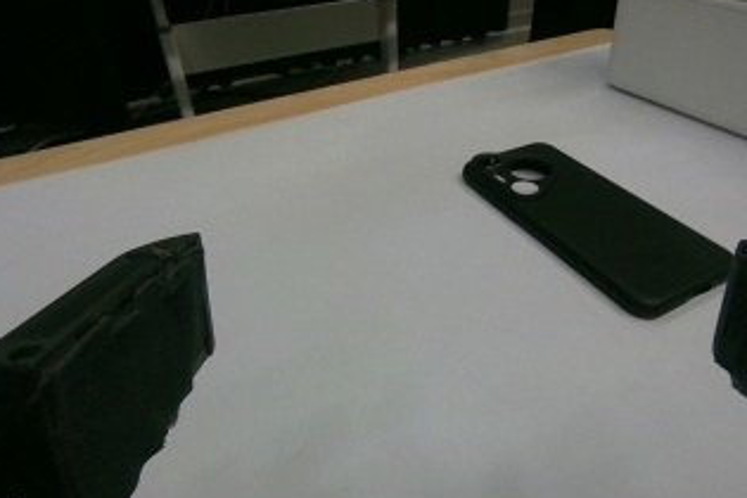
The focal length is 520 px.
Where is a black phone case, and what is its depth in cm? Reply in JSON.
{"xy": [646, 259], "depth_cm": 27.1}
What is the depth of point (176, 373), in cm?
7.8
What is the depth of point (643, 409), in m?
0.210
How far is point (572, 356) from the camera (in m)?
0.232
